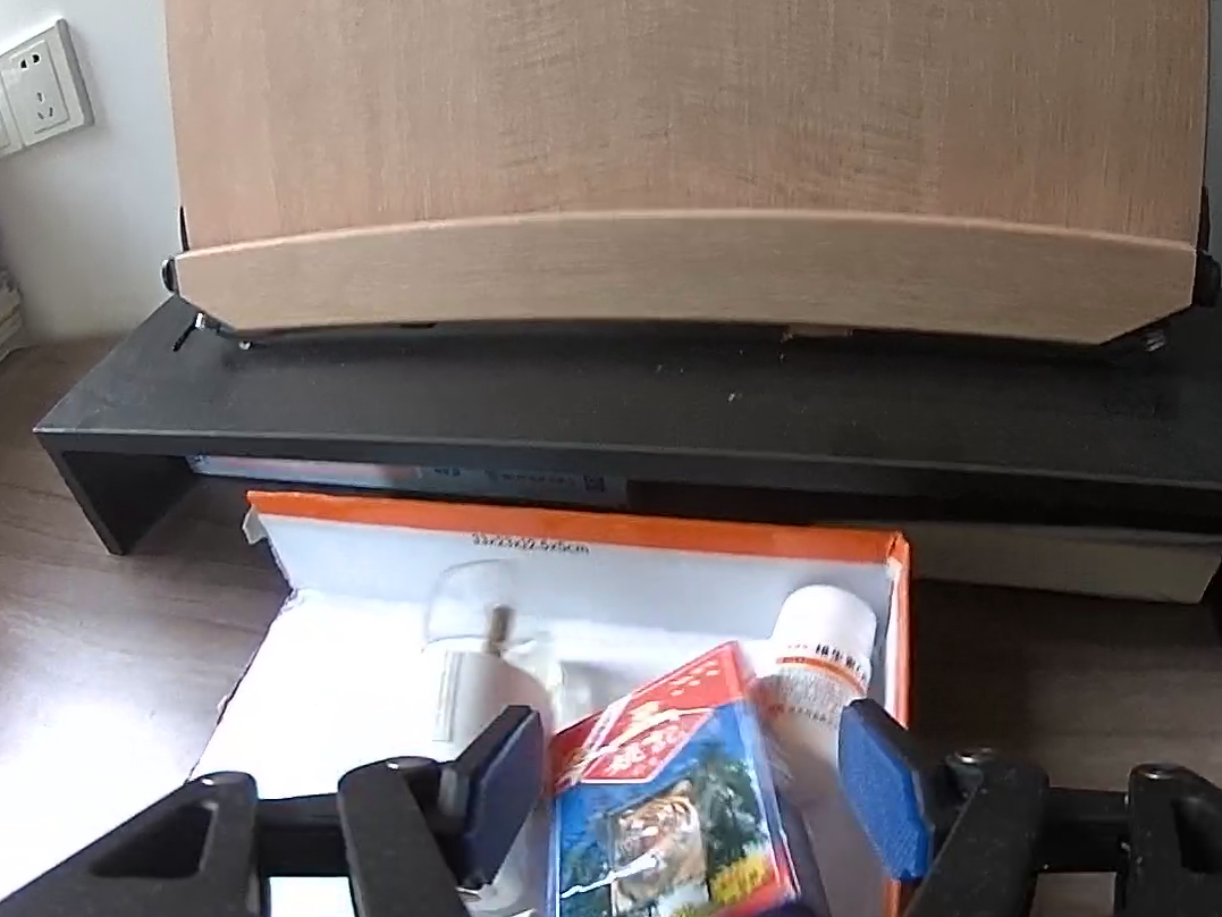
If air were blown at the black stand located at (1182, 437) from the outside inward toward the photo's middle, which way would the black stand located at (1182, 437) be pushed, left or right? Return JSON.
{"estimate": "left"}
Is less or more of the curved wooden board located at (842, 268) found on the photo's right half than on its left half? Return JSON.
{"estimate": "more"}
